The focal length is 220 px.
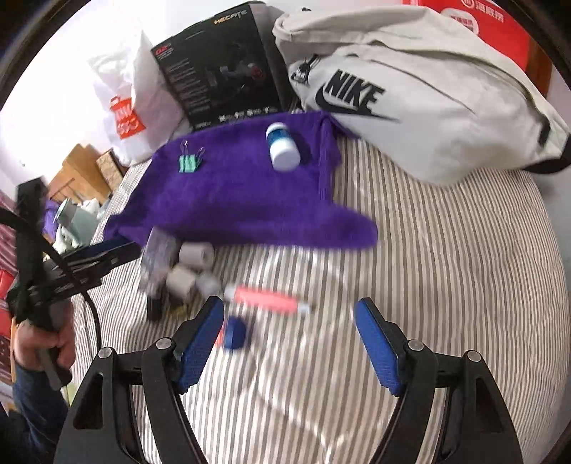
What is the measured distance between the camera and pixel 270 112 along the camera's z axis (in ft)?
1.201

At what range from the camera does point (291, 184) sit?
0.878 ft

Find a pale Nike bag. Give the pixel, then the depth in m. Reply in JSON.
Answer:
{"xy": [410, 89], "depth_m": 0.157}

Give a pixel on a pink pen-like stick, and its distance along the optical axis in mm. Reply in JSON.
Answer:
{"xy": [267, 297], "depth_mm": 201}

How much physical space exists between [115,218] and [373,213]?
1.261 feet

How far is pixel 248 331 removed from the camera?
200 mm

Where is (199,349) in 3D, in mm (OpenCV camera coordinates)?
(-37, 44, 78)

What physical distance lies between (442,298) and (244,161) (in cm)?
31.4

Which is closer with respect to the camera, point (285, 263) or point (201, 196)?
point (285, 263)

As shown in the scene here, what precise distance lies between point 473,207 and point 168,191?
1.505ft

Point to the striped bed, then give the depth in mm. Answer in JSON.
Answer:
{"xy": [446, 250], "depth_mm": 189}

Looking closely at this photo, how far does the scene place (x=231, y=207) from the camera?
0.274 meters

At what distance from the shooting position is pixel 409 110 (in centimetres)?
17.0

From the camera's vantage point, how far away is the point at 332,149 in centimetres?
25.0

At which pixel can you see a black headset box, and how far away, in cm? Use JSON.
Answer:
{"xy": [220, 72], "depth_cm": 28.9}

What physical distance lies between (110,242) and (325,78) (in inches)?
14.35

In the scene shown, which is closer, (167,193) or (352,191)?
(352,191)

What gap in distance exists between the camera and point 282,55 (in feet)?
0.856

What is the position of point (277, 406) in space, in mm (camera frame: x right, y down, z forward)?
(-11, 147, 158)

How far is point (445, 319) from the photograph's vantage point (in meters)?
0.160
